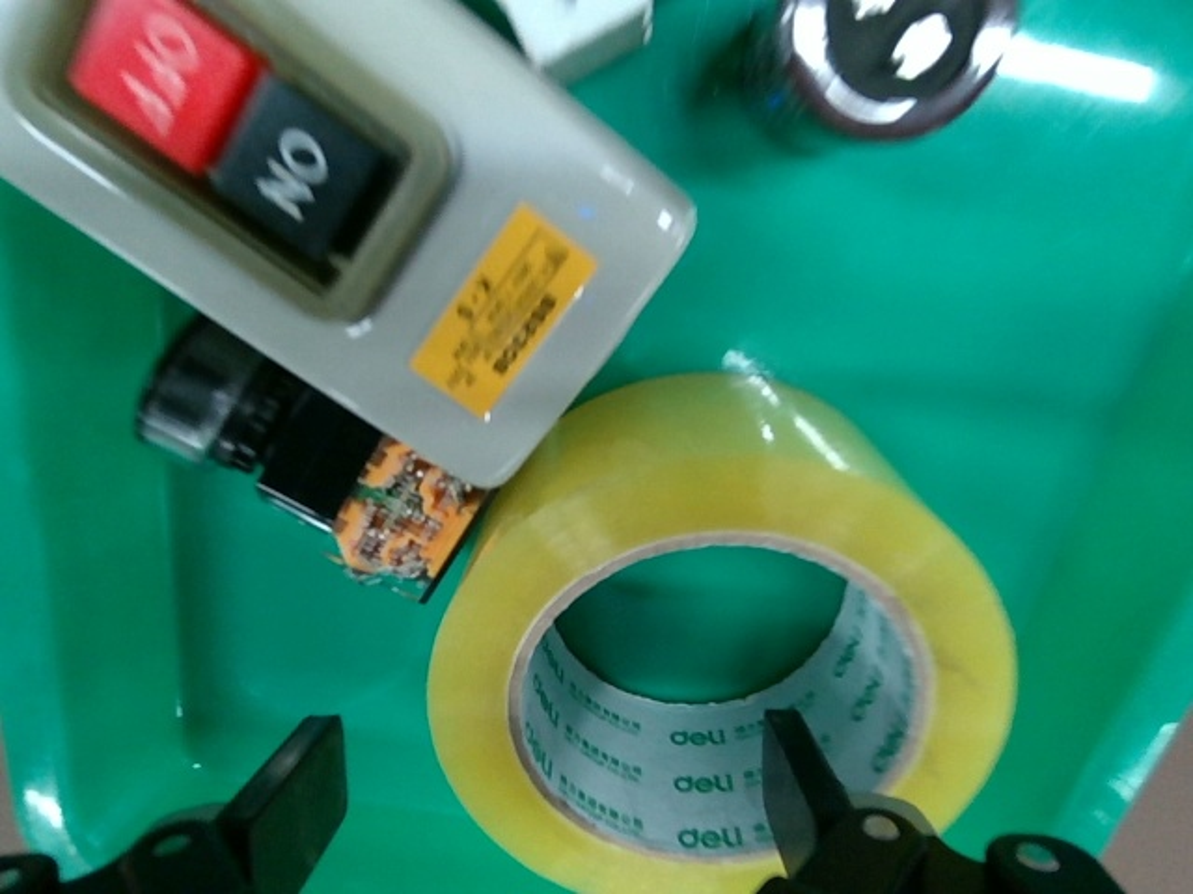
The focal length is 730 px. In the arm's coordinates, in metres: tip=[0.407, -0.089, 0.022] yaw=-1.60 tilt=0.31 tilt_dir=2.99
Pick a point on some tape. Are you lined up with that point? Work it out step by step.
Tape: pixel (727, 615)
Where the gripper would land: (557, 728)
Gap right in the image ≈ 0.042 m
Gap up in the image ≈ 0.012 m
Image right, in the arm's axes = (cos(yaw), sin(yaw)) = (cos(-1.60), sin(-1.60)) = (-0.029, -1.000)
Image up, in the arm's axes = (-sin(yaw), cos(yaw)) = (1.000, -0.029)
Move = gap right × image right + gap up × image up = 0.042 × (-0.029, -1.000) + 0.012 × (1.000, -0.029) = (0.011, -0.042) m
New position = tip + move = (0.407, -0.089) + (0.011, -0.042) = (0.418, -0.131) m
Distance to move = √(0.011² + (-0.042)²) = 0.043 m
Lined up (within 0.02 m)? 0.043 ≥ 0.02, so no
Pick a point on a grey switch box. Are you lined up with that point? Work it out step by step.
Grey switch box: pixel (336, 205)
Where the gripper would land: (557, 728)
Gap right in the image ≈ -0.023 m
Gap up in the image ≈ 0.115 m
Image right, in the arm's axes = (cos(yaw), sin(yaw)) = (cos(-1.60), sin(-1.60)) = (-0.029, -1.000)
Image up, in the arm's axes = (-sin(yaw), cos(yaw)) = (1.000, -0.029)
Move = gap right × image right + gap up × image up = -0.023 × (-0.029, -1.000) + 0.115 × (1.000, -0.029) = (0.116, 0.020) m
New position = tip + move = (0.407, -0.089) + (0.116, 0.020) = (0.523, -0.069) m
Distance to move = √(0.116² + 0.020²) = 0.118 m
Lined up (within 0.02 m)? 0.118 ≥ 0.02, so no
